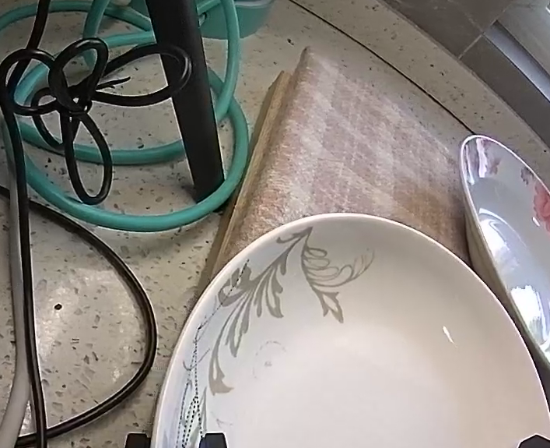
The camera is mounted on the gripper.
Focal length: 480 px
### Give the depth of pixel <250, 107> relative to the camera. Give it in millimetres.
Pixel <250, 107> sits about 283 millimetres away.

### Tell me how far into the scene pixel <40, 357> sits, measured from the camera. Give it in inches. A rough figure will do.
It's roughly 6 inches from the lens.

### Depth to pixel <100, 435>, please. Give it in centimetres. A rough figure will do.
Approximately 14 centimetres.

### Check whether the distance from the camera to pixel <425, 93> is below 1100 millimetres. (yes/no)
Yes

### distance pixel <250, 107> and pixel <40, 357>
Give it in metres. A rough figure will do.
Somewhere around 0.19 metres.

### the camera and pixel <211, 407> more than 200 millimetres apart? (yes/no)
No

